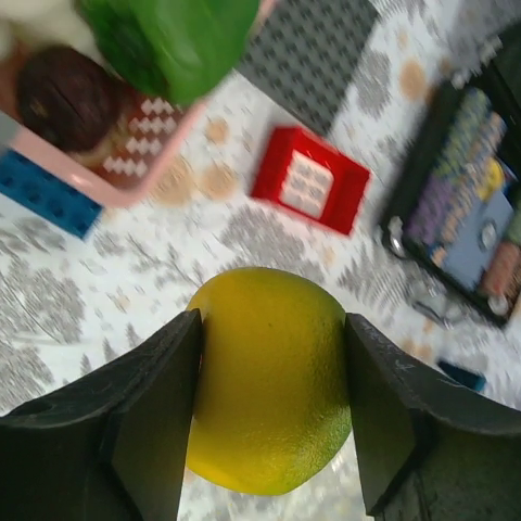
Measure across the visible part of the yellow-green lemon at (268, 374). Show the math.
Physical span ~ 6.5 cm
Endpoints: (268, 495), (269, 269)
Span in pixels = sqrt((269 - 268)**2 + (495 - 269)**2) = 226 px
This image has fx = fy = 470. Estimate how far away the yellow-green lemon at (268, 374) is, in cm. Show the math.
Distance = focal length * physical span / span in pixels = 470 * 6.5 / 226 = 13.5 cm
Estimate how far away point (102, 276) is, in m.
0.326
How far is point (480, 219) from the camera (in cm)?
55.9
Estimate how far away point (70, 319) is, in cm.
31.8
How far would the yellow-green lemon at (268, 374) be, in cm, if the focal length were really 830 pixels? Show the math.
Distance = focal length * physical span / span in pixels = 830 * 6.5 / 226 = 23.9 cm
